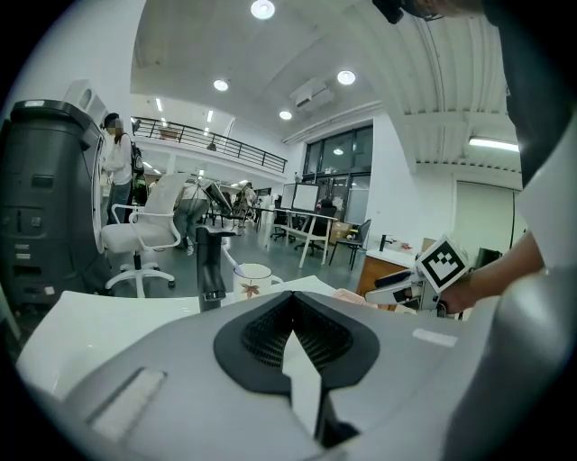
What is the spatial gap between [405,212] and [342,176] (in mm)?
2537

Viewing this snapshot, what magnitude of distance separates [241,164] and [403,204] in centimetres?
591.4

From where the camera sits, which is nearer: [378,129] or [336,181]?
[378,129]

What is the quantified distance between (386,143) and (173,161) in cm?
694.7

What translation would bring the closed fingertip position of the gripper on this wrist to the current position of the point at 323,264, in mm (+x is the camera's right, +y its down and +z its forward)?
(497, 499, 1902)

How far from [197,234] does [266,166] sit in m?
6.766

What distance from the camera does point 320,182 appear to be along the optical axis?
549.2cm

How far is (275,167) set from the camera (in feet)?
21.267

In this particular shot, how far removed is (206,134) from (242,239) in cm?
517.8

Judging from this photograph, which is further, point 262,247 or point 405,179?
point 405,179

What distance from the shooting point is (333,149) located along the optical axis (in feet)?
16.570

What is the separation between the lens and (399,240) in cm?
301.5

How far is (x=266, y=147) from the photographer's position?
5.999m

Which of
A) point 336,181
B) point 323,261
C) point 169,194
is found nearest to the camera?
point 169,194

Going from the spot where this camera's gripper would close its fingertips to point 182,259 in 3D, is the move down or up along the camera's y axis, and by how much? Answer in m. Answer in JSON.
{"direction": "down", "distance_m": 0.302}

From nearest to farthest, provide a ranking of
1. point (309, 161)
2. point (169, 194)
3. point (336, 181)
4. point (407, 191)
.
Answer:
point (169, 194) → point (407, 191) → point (336, 181) → point (309, 161)

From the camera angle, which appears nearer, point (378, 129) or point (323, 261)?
point (323, 261)

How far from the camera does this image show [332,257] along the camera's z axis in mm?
2069

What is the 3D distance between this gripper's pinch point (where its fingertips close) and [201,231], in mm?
161

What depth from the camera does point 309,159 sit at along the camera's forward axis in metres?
6.066

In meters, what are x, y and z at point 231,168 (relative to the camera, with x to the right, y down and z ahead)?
(-2.476, -2.507, 5.188)

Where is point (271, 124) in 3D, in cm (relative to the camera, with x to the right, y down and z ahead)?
(-87.4, -493.5, 551.4)

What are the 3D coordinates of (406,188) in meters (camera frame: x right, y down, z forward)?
(3.055, -1.050, 2.874)

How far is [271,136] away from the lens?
603.9cm

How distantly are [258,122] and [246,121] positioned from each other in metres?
0.553

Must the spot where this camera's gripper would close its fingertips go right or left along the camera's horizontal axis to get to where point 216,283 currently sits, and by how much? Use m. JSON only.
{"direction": "left", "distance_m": 0.094}

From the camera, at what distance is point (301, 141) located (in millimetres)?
5901
